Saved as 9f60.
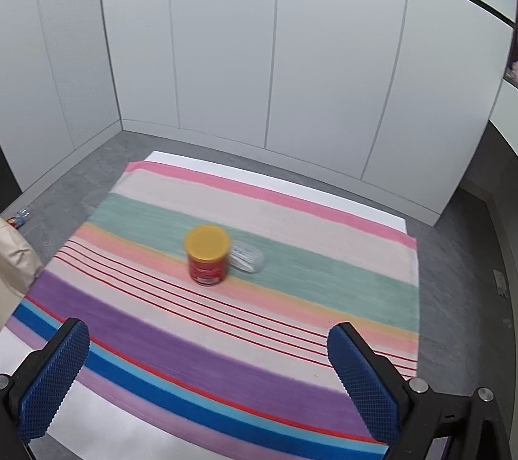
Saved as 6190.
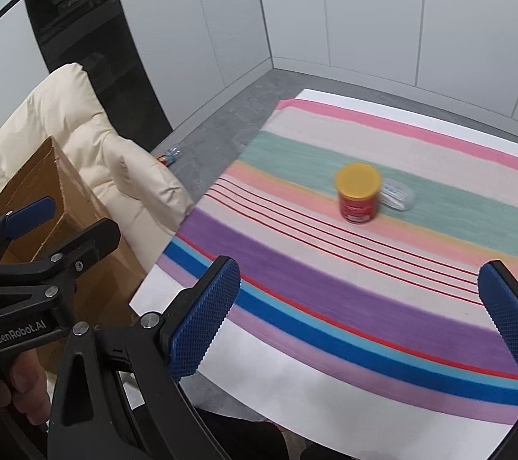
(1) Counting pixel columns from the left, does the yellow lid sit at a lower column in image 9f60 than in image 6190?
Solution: yes
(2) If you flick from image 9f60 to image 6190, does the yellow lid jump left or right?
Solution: right
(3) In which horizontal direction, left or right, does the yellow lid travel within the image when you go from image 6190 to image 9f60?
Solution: left
